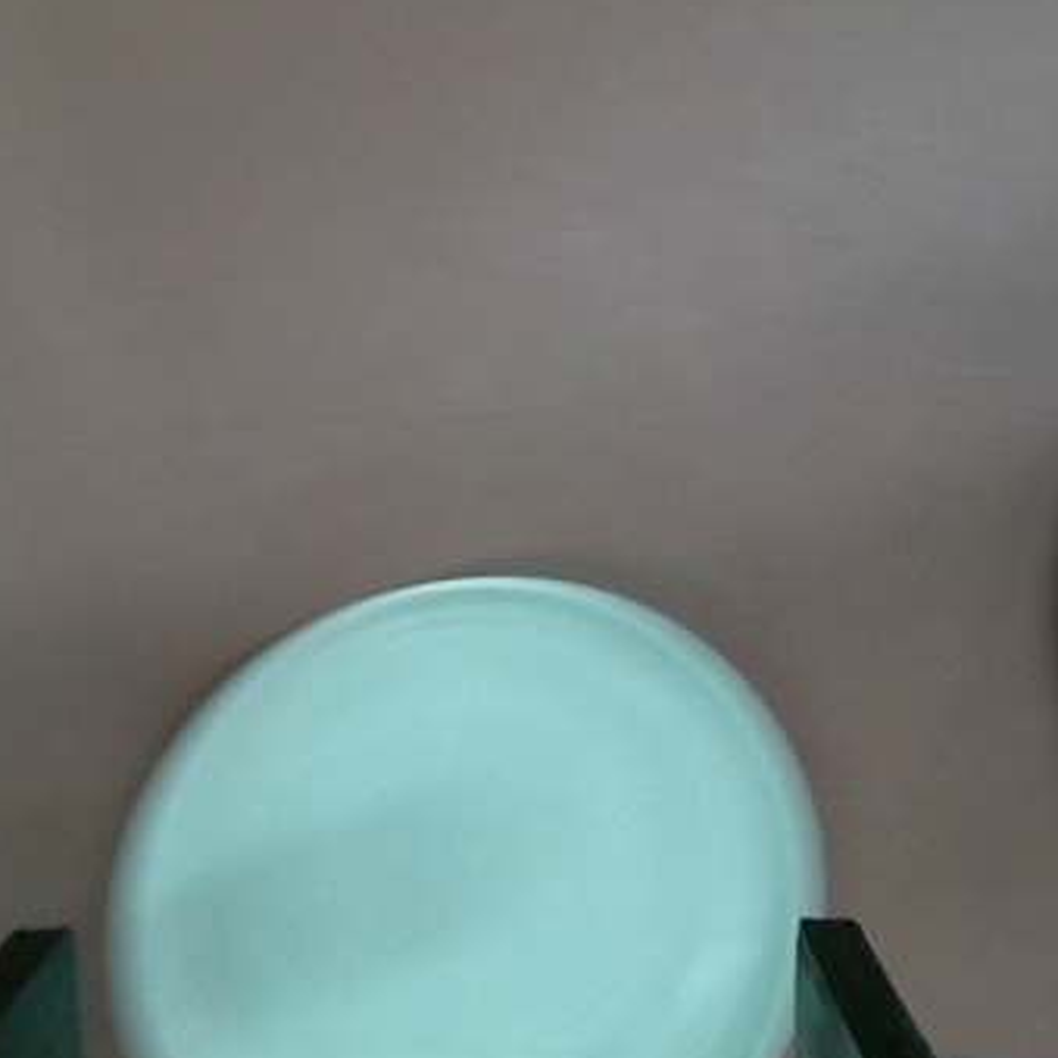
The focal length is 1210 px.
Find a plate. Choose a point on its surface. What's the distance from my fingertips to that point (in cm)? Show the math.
Where the fingertips would meet: at (445, 951), depth ≈ 16.4 cm
Plate: at (466, 887), depth ≈ 36.6 cm
Forward = object depth − fingertip depth = 36.6 − 16.4 = 20.2 cm
Right of the fingertips ≈ -0.6 cm
Down from the fingertips ≈ 5.7 cm
Straight-line distance = √(forward² + right² + down²) = √(20.2² + (-0.6)² + 5.7²) = 21.0 cm
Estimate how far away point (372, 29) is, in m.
0.360
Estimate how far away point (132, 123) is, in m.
0.348
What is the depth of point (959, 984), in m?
0.404
